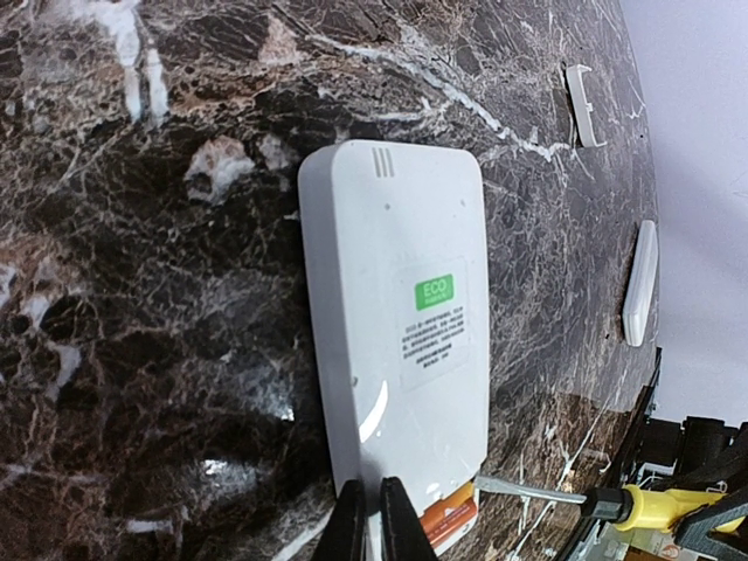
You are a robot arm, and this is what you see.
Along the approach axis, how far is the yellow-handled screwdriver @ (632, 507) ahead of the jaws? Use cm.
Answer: 0.6
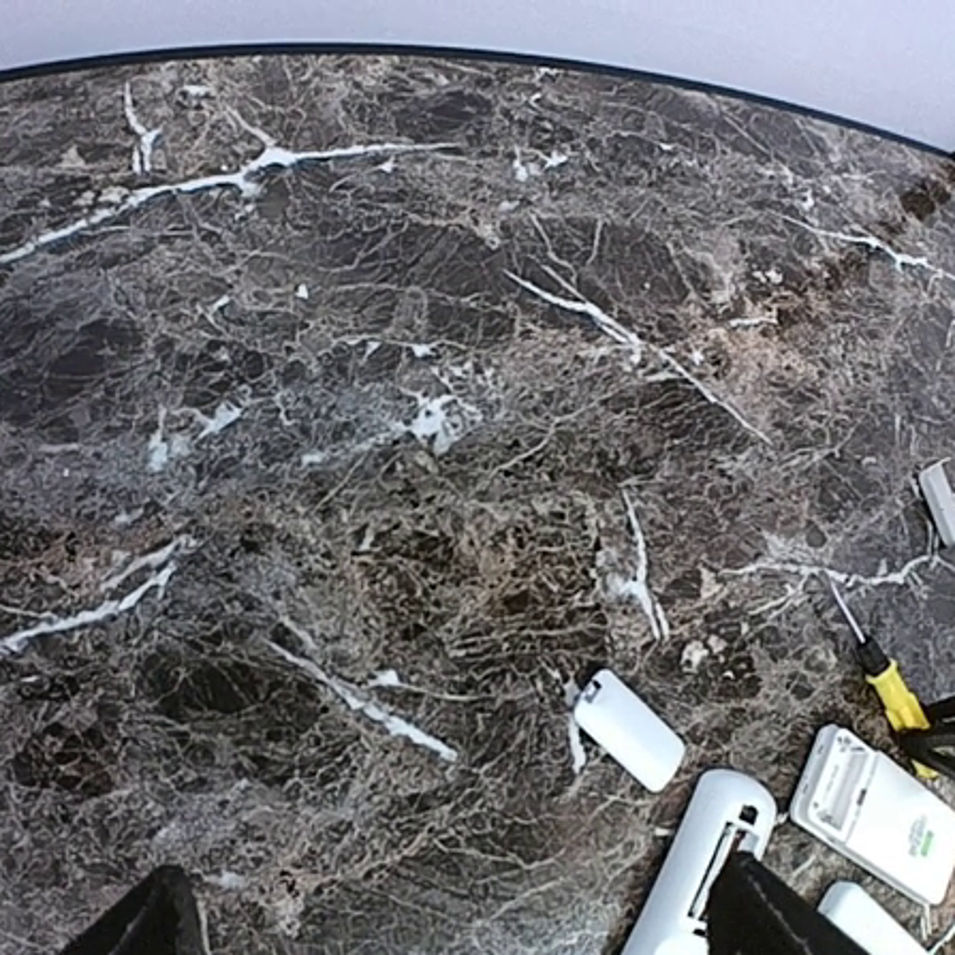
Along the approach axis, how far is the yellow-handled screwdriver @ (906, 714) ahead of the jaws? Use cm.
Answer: 20.2
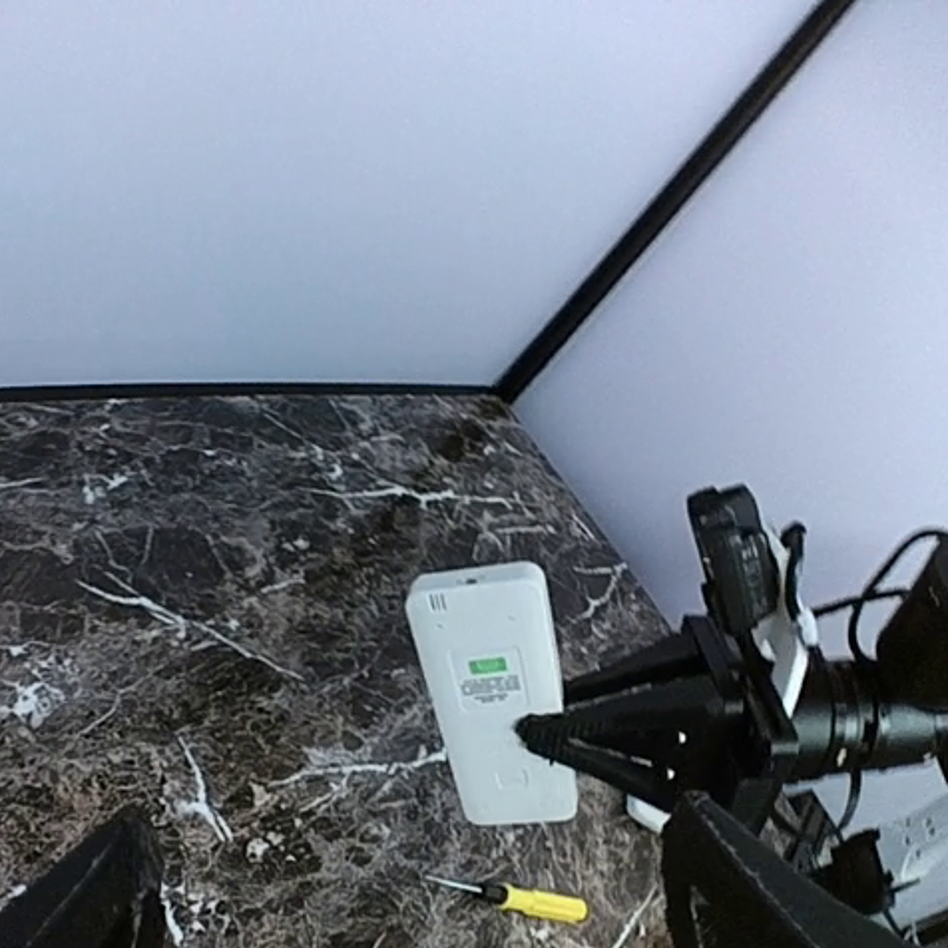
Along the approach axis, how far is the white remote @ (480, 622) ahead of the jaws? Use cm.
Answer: 15.3
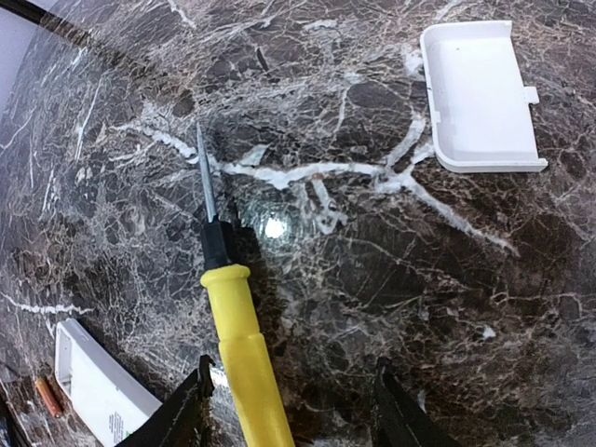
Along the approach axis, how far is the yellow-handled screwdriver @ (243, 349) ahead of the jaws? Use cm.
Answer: 1.2
